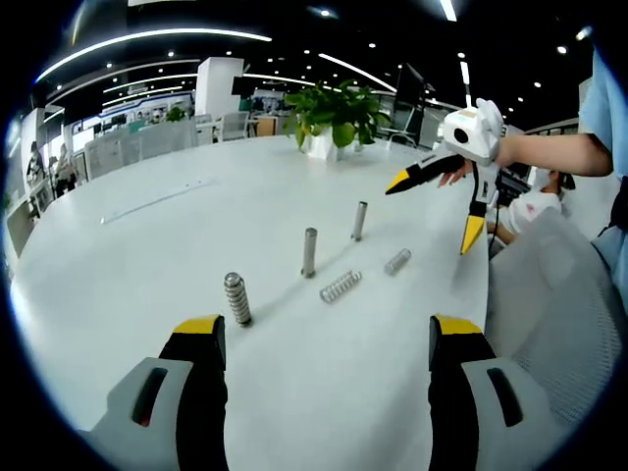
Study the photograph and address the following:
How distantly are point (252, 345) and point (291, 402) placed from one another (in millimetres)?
59

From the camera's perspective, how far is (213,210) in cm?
33.0

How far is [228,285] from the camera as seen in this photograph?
0.134 m

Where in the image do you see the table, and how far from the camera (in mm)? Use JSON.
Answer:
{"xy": [148, 245], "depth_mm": 226}

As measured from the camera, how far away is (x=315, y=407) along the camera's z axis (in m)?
0.109

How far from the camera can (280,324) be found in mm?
171

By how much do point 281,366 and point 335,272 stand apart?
128 millimetres

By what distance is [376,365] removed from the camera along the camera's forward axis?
0.143m

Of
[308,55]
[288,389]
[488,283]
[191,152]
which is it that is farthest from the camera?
[308,55]

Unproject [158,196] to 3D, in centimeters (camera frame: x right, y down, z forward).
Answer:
(-37.0, -7.3, 35.7)

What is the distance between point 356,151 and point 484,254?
78.3cm

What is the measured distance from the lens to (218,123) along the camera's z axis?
2512mm

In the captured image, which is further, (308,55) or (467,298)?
(308,55)

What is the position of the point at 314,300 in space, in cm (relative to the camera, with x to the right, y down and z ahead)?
(-0.8, 7.2, 20.0)

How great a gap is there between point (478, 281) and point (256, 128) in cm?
443.1

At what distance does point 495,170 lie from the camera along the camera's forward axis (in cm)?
19.8

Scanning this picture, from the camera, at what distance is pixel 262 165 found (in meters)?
0.582

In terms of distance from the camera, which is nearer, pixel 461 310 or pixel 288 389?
pixel 288 389
